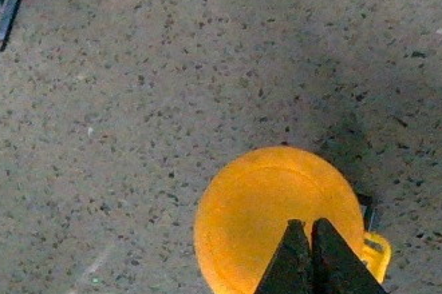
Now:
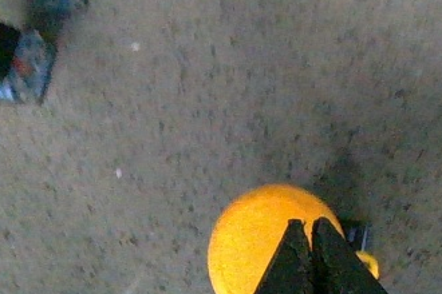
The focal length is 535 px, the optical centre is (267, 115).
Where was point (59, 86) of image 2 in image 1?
[25, 30]
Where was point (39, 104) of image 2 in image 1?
[1, 50]
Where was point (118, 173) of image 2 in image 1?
[89, 131]
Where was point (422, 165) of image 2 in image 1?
[439, 136]
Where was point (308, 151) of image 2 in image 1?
[309, 115]
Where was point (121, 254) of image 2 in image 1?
[89, 223]
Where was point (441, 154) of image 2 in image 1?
out of view
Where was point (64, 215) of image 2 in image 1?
[26, 177]
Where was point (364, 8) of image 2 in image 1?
out of view
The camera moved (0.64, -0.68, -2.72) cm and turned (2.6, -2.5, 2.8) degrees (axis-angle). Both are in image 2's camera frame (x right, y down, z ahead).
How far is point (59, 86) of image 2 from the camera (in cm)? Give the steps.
Same point in image 1: (25, 30)
Lens distortion: small
Corrected for the turn = (25, 30) rotated by (-2.6, 2.5, -2.8) degrees = (51, 67)
Parallax in y = 67 − 86 = -19 px
Pixels from centre = 67 − 115 = -48 px
Depth = (focal length × move down − pixels from centre × move ahead) / parallax = (535 × (-0.68) − (-48) × (-2.72)) / (-19) = (-363.8 − 130.56) / (-19) = -494.36 / (-19) = 26.0 cm
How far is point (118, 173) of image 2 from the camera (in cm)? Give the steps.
Same point in image 1: (89, 131)
Lens distortion: small
Corrected for the turn = (89, 131) rotated by (-2.6, 2.5, -2.8) degrees = (116, 163)
Parallax in y = 163 − 173 = -10 px
Pixels from centre = 163 − 115 = 48 px
Depth = (focal length × move down − pixels from centre × move ahead) / parallax = (535 × (-0.68) − 48 × (-2.72)) / (-10) = (-363.8 − (-130.56)) / (-10) = -233.24 / (-10) = 23.3 cm
